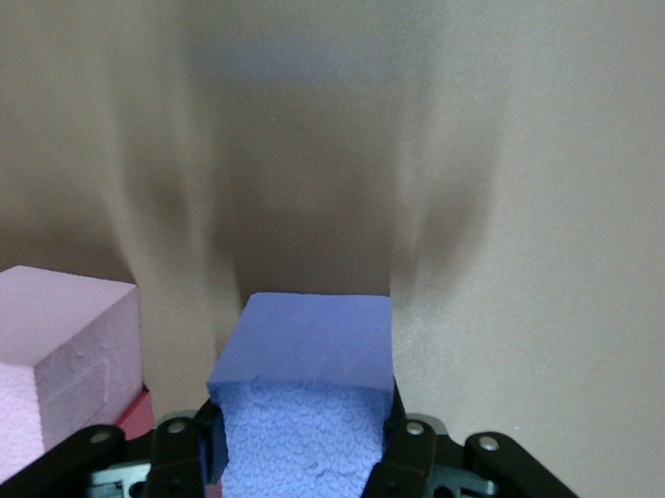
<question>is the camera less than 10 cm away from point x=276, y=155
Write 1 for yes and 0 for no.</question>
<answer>0</answer>
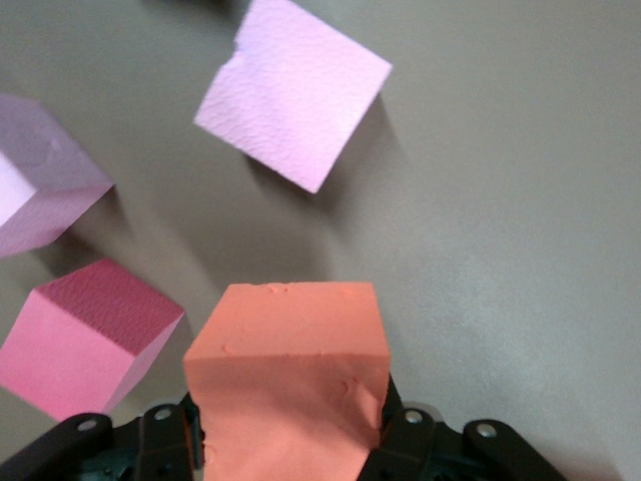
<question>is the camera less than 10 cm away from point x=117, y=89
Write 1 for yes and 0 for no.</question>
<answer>0</answer>
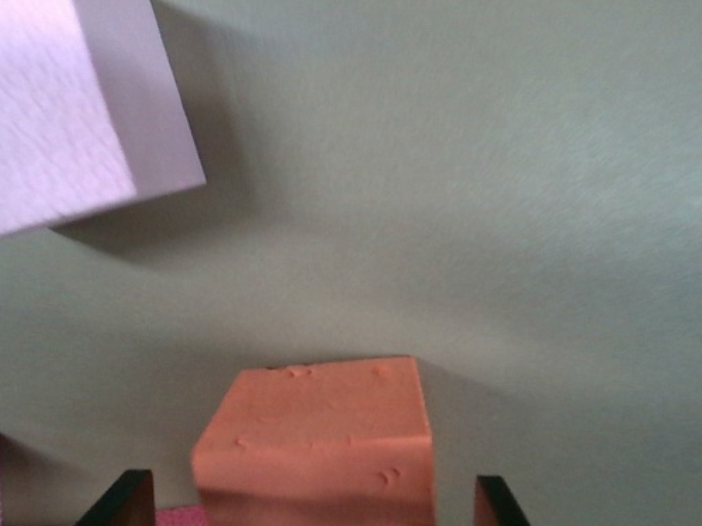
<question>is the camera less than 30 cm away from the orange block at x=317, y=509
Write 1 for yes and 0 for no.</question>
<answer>1</answer>
